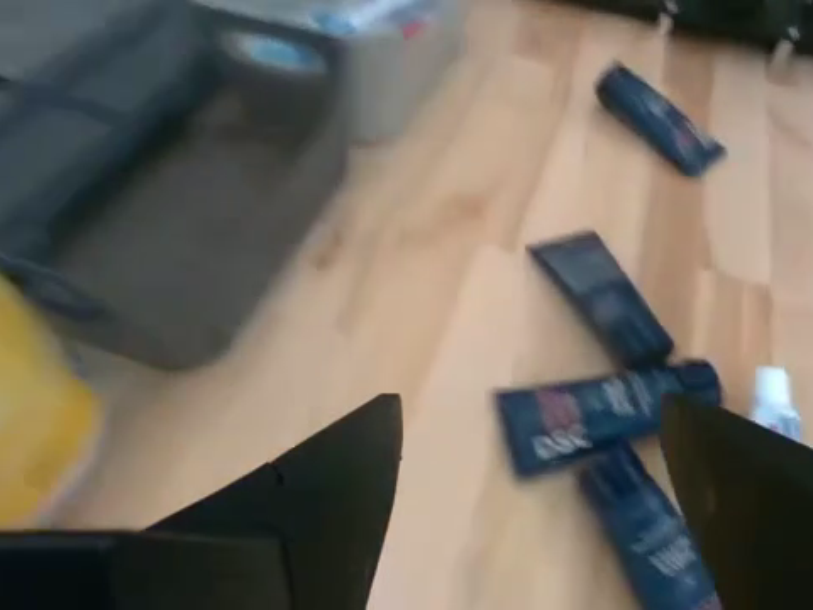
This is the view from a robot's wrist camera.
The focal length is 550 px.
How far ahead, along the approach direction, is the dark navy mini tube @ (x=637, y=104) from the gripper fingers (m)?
0.33 meters.
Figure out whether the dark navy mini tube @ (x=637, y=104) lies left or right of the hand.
Right.
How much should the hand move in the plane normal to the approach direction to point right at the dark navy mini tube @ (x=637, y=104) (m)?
Right: 0.10 meters, up: 0.06 meters.
